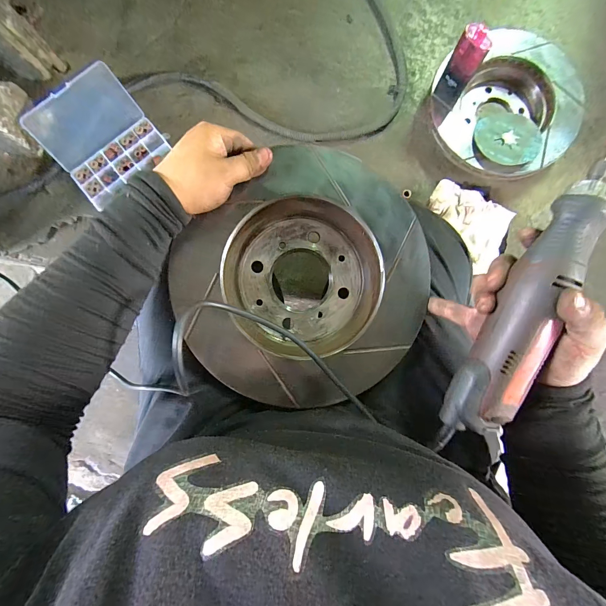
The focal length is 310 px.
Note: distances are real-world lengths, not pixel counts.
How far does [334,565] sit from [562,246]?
9.77 inches

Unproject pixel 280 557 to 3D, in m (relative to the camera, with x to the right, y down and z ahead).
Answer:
(-0.010, 0.113, 0.134)

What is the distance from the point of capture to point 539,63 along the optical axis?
0.552 m

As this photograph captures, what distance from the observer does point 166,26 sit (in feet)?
1.978

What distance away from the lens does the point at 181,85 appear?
0.589 meters

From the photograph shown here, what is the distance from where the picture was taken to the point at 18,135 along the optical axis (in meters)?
0.534

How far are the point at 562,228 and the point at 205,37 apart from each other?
691mm

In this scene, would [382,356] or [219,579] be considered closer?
[219,579]

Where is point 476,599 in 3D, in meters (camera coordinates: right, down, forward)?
(0.073, 0.126, 0.128)

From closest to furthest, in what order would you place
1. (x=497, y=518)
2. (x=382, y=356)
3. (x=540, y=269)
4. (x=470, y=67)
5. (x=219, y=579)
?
(x=219, y=579), (x=497, y=518), (x=540, y=269), (x=382, y=356), (x=470, y=67)

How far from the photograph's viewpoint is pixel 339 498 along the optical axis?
16.2 centimetres

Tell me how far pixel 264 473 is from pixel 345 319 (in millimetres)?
205

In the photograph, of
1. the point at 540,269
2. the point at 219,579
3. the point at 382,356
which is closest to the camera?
the point at 219,579

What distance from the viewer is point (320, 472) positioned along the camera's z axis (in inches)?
6.84

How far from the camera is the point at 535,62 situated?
55.1 centimetres

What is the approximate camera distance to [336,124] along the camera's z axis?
23.17 inches

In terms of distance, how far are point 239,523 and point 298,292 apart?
17.81 inches

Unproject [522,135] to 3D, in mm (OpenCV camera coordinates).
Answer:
(375, -285, 542)

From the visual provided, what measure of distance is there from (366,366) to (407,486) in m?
0.146

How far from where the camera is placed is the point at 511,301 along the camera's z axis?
9.25 inches

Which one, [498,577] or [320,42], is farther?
[320,42]

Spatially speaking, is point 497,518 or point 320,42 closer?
point 497,518

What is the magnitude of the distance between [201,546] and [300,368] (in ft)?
0.609
